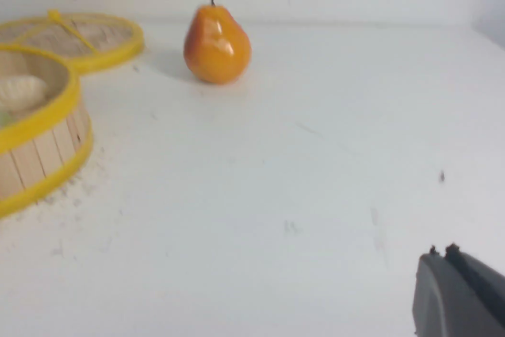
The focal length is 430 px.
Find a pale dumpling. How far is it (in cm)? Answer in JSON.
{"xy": [14, 93], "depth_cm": 39.2}
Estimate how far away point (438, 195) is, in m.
0.363
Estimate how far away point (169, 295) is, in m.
0.271
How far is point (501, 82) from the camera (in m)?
0.559
